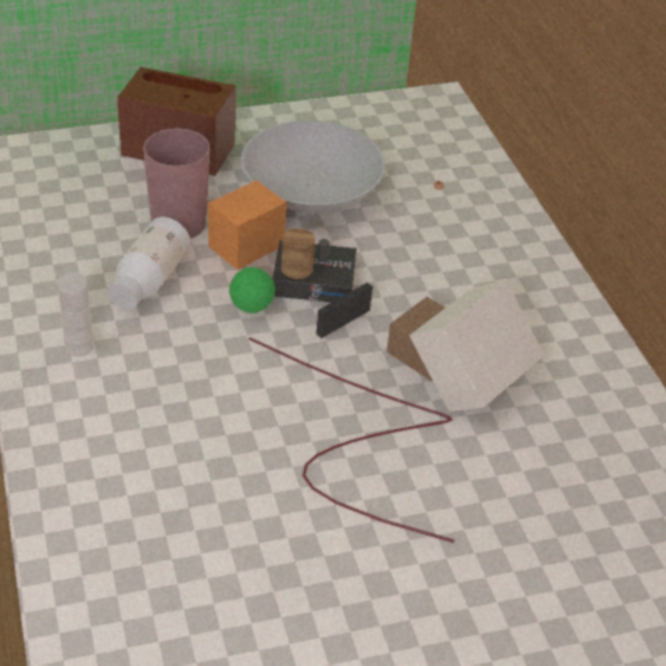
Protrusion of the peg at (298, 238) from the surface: 4 cm
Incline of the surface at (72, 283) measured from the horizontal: 1 deg
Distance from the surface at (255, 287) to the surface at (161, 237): 11 cm
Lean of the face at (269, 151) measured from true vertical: 43 deg
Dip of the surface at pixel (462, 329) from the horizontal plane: 47 deg
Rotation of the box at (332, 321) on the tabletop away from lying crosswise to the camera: 42 deg
